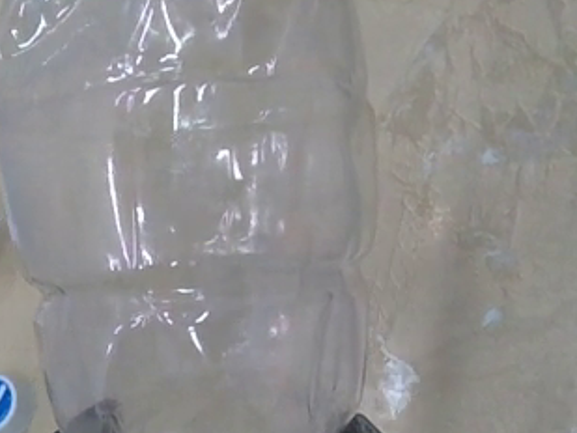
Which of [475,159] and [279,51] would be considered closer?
[279,51]

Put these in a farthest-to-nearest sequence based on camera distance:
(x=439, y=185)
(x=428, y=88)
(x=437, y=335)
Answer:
(x=428, y=88) > (x=439, y=185) > (x=437, y=335)

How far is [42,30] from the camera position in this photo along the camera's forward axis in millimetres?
93

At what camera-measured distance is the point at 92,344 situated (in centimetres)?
8.7

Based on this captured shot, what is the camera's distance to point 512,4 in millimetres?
368

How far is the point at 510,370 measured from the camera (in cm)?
29.1

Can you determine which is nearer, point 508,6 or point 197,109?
point 197,109

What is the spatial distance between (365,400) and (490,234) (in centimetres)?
9.0

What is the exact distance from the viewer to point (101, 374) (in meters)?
0.087

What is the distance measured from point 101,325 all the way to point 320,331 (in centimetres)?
2.8

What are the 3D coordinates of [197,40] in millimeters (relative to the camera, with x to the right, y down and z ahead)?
(-11, -21, 90)

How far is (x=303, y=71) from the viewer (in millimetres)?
94

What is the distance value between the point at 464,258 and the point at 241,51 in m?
0.244

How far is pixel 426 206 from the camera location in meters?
0.334

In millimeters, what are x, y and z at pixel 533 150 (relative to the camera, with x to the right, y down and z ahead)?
(108, -29, 332)

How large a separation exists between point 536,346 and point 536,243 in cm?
4.5

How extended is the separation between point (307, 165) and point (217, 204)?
0.51 inches

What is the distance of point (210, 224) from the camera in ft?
0.286

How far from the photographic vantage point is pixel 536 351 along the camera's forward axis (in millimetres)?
292

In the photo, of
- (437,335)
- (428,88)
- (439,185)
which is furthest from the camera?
(428,88)

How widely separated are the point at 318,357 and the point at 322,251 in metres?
0.014

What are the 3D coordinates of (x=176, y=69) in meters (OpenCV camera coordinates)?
(-0.013, -0.017, 0.089)
